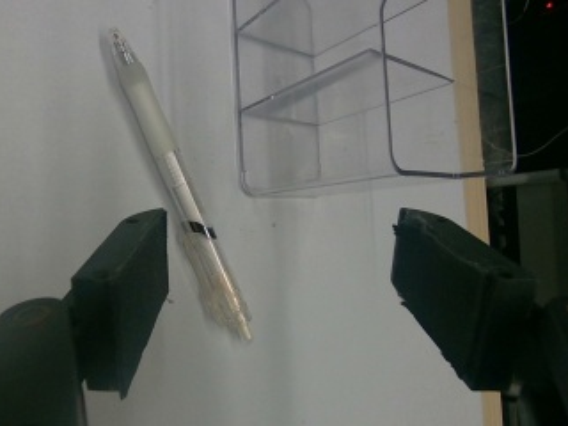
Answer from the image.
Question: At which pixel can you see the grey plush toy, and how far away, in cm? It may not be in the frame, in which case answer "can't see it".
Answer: can't see it

